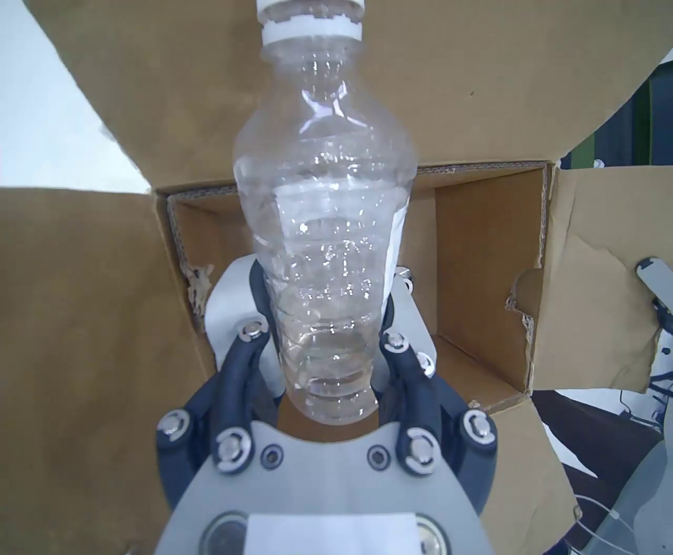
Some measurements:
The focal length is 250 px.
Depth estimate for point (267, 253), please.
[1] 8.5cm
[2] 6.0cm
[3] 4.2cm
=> 1
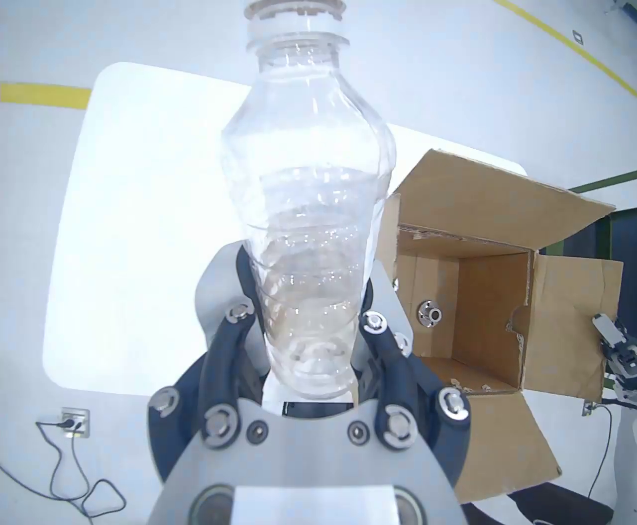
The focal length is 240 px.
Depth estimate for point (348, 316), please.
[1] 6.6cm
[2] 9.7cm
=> 2
